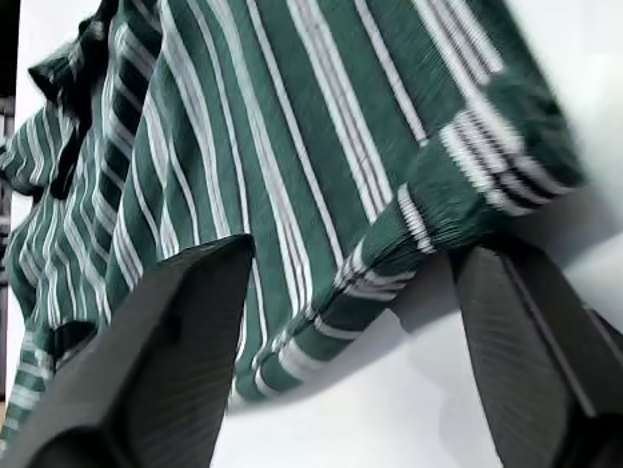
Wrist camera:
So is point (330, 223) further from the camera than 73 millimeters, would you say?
Yes.

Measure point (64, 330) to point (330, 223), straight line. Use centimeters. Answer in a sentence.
From point (64, 330) to point (330, 223) it is 24.0 centimeters.

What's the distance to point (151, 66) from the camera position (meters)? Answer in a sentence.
The camera sees point (151, 66) at a depth of 0.217 meters.

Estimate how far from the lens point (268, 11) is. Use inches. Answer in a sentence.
Point (268, 11) is at a depth of 5.5 inches.

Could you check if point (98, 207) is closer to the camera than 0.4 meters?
Yes.

